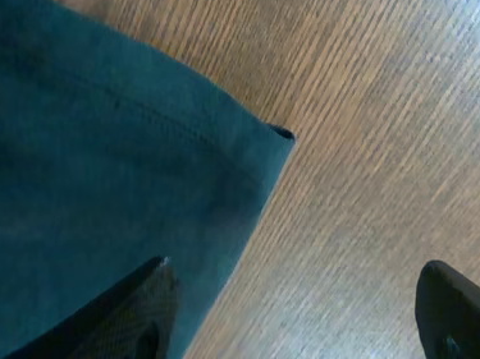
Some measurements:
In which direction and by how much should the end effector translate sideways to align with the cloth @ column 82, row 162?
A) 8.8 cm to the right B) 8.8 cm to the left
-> B
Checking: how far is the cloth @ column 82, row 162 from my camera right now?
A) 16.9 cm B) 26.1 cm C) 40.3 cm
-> A
